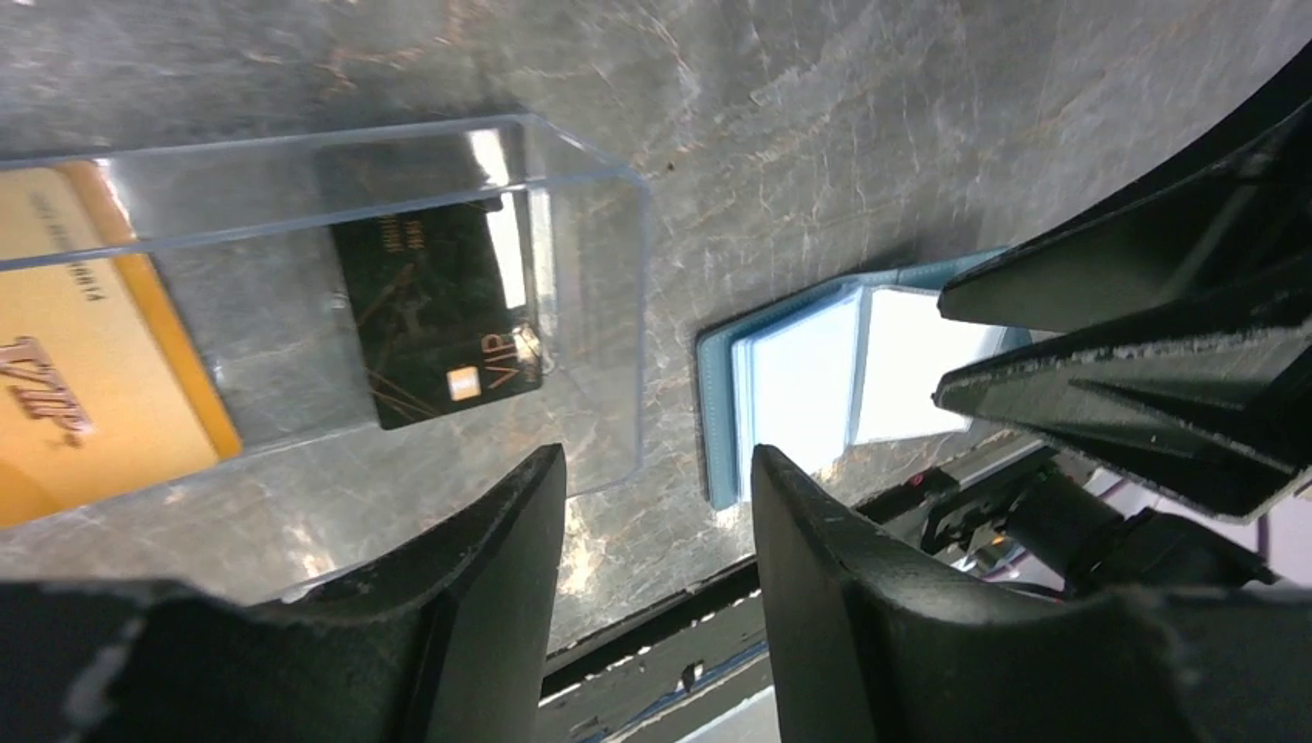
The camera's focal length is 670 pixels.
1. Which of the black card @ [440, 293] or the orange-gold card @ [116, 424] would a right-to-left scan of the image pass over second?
The orange-gold card
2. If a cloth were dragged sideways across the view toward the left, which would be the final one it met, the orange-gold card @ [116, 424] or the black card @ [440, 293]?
The orange-gold card
